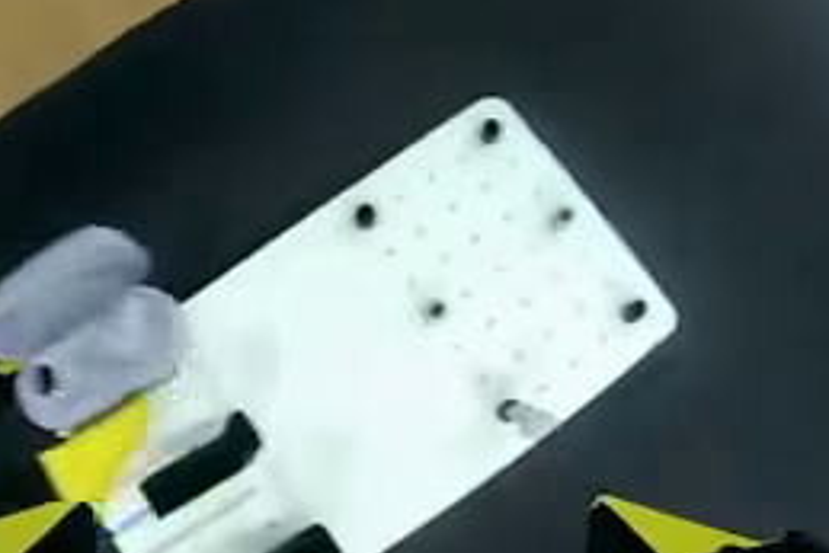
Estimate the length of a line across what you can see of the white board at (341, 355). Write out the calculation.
Actual size ≈ 16.0 cm
Edges: (264, 246), (449, 507)
Size in pixels = √((449 - 264)² + (507 - 246)²) = 320 px
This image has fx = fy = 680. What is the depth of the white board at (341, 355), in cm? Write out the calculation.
Depth = focal length · actual size / size in pixels = 680 · 16.0 / 320 = 34.0 cm
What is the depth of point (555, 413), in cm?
31.5
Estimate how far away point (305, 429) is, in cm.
32.2
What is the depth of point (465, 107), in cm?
36.6
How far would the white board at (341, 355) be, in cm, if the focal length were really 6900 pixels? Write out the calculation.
Depth = focal length · actual size / size in pixels = 6900 · 16.0 / 320 = 345.0 cm
